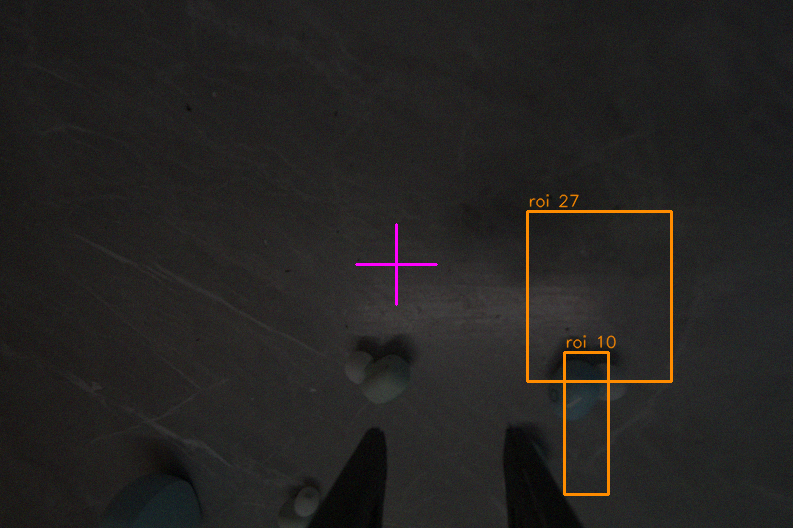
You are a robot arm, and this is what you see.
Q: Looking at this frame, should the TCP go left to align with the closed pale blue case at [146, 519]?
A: Yes.
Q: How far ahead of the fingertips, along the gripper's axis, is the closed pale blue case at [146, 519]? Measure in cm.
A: Around 4.5 cm to go.
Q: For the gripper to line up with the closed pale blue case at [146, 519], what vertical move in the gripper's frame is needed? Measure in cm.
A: It's 11.9 cm down.
